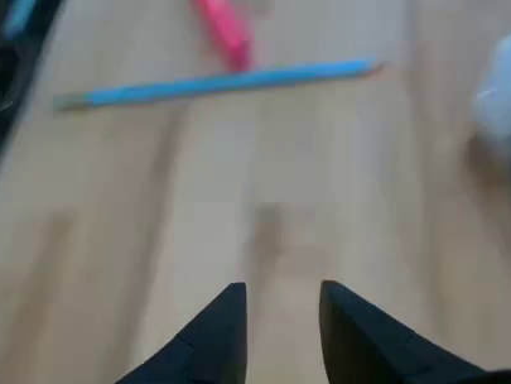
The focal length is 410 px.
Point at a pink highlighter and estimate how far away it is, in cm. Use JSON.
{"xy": [225, 23], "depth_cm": 23.6}
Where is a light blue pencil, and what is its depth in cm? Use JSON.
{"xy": [241, 81], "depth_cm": 23.0}
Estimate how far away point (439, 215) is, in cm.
19.8
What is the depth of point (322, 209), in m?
0.201
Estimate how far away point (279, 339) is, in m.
0.178
